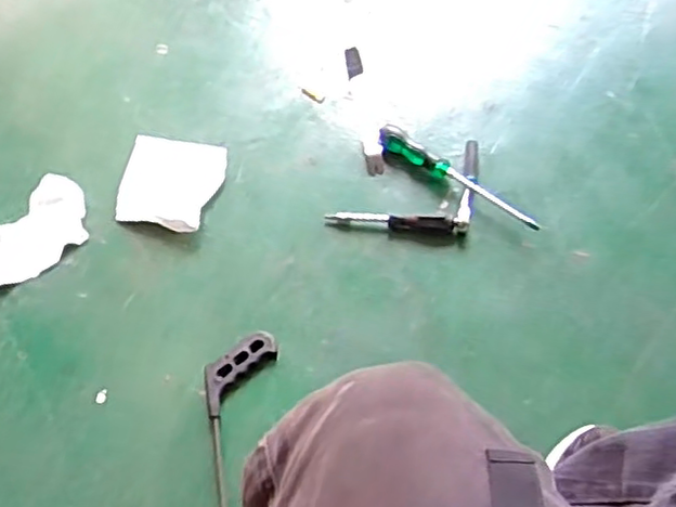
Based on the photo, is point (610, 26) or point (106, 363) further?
point (610, 26)

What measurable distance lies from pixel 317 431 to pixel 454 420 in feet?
0.321

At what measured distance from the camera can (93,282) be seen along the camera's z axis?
3.209 feet

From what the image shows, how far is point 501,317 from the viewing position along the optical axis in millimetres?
925

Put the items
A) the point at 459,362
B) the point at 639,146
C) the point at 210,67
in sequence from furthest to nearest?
the point at 210,67, the point at 639,146, the point at 459,362

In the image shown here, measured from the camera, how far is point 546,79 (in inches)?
42.18

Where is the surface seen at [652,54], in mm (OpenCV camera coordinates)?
(467, -295, 1071)

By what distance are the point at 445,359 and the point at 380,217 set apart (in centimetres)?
21.6

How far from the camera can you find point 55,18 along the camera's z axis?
1.195 m

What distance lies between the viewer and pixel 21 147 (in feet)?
3.532

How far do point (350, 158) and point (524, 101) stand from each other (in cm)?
27.1

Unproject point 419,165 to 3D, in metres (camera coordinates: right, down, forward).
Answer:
(0.115, -0.124, 1.011)

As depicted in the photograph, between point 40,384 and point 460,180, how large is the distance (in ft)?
2.030

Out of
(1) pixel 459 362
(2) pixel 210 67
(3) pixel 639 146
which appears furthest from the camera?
(2) pixel 210 67

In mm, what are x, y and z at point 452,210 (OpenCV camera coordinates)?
(155, -58, 981)

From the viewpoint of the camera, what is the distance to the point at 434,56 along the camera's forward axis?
1.112m

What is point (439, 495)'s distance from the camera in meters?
0.455

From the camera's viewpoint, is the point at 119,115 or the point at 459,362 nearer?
the point at 459,362

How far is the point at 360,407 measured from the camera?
0.502 meters

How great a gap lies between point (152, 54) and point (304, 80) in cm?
25.2

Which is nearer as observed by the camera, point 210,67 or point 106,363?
point 106,363

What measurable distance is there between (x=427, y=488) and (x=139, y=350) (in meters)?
0.566

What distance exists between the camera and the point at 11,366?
0.929 m
